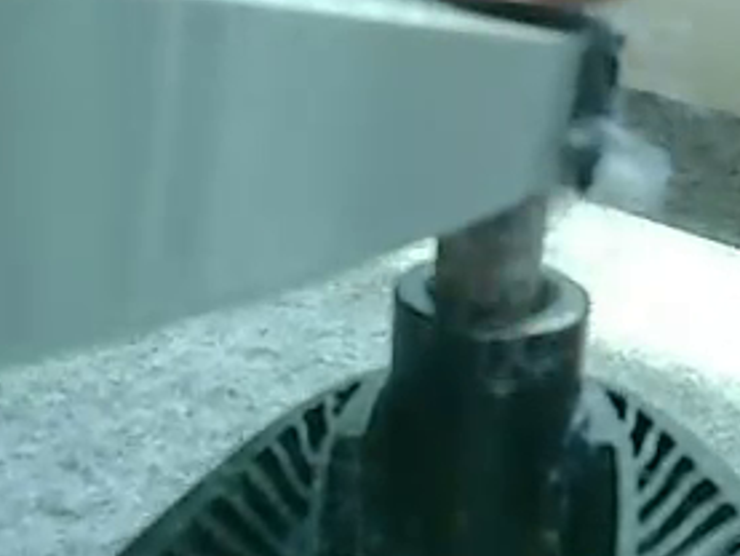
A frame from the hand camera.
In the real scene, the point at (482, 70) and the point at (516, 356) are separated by 3.3 centimetres, point to point.
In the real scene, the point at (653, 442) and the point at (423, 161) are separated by 4.6 centimetres, point to point.
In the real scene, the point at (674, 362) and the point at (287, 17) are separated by 31.3 centimetres, point to point.
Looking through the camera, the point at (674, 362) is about 35.7 centimetres away.
